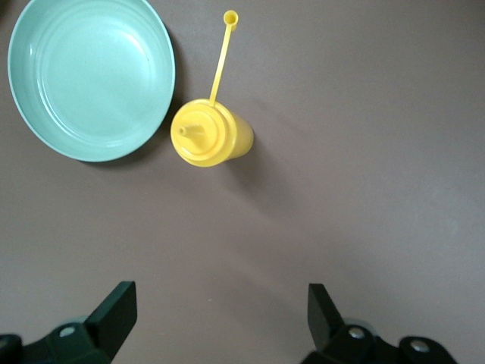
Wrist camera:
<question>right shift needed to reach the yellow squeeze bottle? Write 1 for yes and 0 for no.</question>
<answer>0</answer>
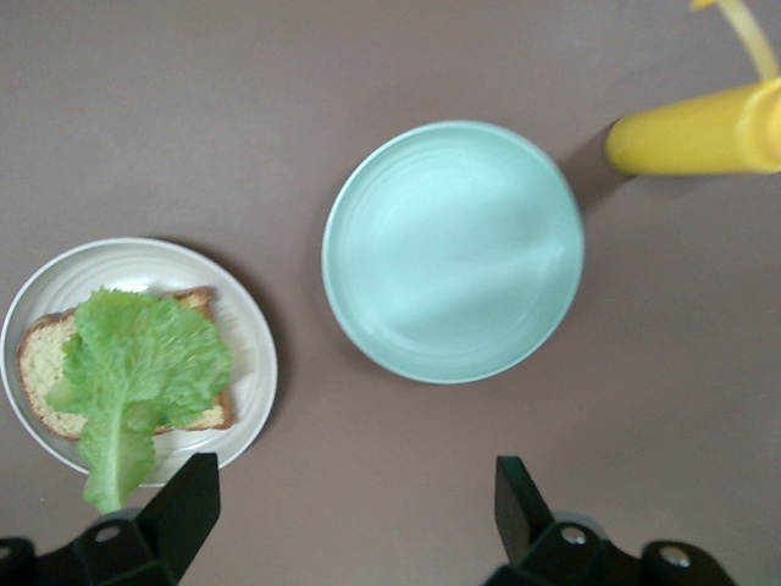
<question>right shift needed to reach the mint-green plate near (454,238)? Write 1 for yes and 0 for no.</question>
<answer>1</answer>
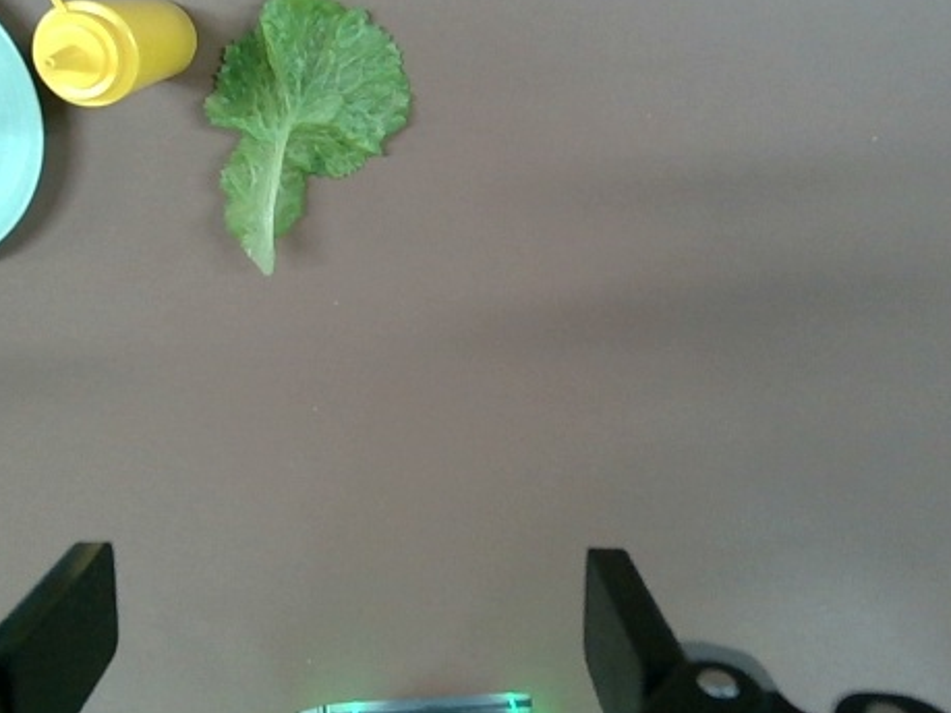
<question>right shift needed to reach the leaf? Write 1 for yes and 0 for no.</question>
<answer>0</answer>
